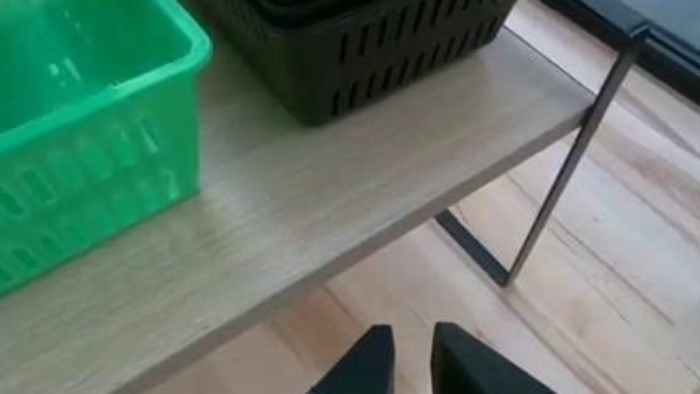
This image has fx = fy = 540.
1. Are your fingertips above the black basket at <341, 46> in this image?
no
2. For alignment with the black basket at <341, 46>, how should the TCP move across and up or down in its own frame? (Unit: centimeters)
left: 1.6 / up: 5.7
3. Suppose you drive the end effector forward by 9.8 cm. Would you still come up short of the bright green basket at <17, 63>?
yes
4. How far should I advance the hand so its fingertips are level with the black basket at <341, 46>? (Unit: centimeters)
7.8
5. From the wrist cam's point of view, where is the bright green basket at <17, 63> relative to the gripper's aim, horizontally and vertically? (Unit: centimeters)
left: 14.8 / up: 5.3
